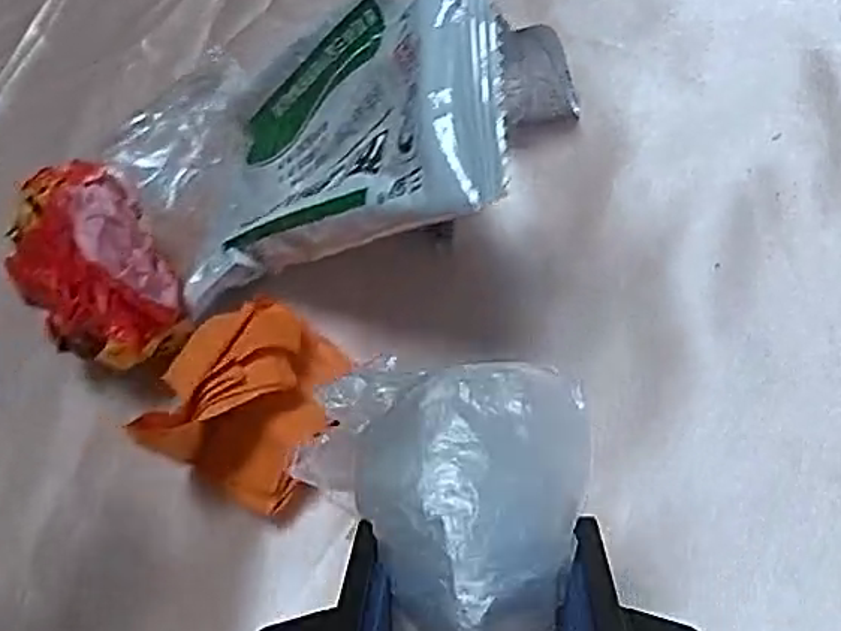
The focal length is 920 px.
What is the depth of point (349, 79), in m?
0.194
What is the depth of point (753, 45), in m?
0.232
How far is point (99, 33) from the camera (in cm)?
36.2
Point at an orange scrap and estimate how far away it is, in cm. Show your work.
Pixel: (246, 407)
Endpoints: (202, 482), (302, 317)
Apparent size = √((302 − 202)² + (482 − 317)²) = 193 px
Physical size ≈ 4.4 cm
Depth = focal length × physical size ÷ apparent size = 920 × 4.4 ÷ 193 = 21.0 cm
